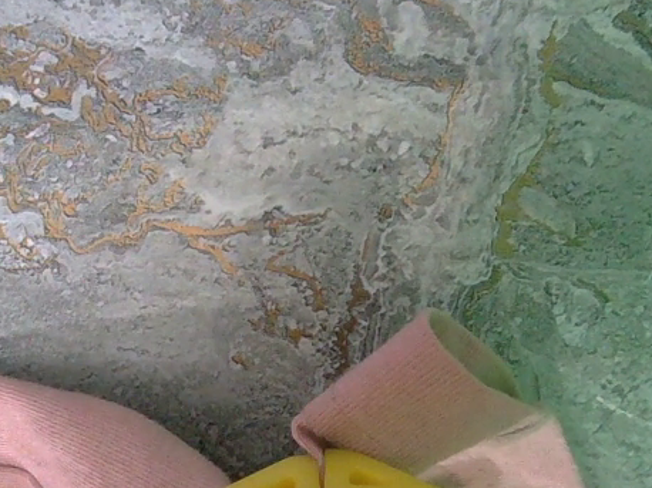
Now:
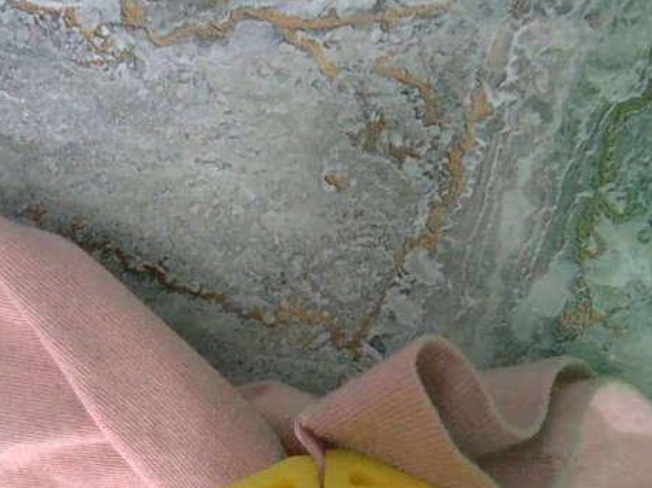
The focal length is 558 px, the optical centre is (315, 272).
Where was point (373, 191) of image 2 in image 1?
[275, 367]
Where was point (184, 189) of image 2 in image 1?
[108, 374]
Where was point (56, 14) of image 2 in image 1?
out of view
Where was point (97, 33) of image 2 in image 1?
[23, 244]
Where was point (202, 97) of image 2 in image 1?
[120, 295]
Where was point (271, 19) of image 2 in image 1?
[176, 229]
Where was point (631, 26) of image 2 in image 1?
[473, 225]
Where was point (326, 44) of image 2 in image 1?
[225, 248]
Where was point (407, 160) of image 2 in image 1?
[302, 340]
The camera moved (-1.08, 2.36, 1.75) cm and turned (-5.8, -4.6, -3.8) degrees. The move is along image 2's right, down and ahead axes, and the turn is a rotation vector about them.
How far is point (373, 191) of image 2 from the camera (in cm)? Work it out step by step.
In image 1: (275, 367)
Lens distortion: small
Without the rotation = (275, 367) rotated by (5.8, 4.6, 3.8) degrees = (316, 308)
Shift in y = 308 − 191 = 117 px
Pixels from centre = 308 − 272 = 36 px
Depth = (focal length × move down − pixels from centre × move ahead) ÷ shift = (558 × 2.36 − 36 × 1.75) ÷ 117 = (1316.88 − 63) ÷ 117 = 1253.88 ÷ 117 = 10.7 cm
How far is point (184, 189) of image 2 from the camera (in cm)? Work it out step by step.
In image 1: (108, 374)
Lens distortion: small
Without the rotation = (108, 374) rotated by (5.8, 4.6, 3.8) degrees = (156, 303)
Shift in y = 303 − 189 = 114 px
Pixels from centre = 303 − 272 = 31 px
Depth = (focal length × move down − pixels from centre × move ahead) ÷ shift = (558 × 2.36 − 31 × 1.75) ÷ 114 = (1316.88 − 54.25) ÷ 114 = 1262.63 ÷ 114 = 11.1 cm
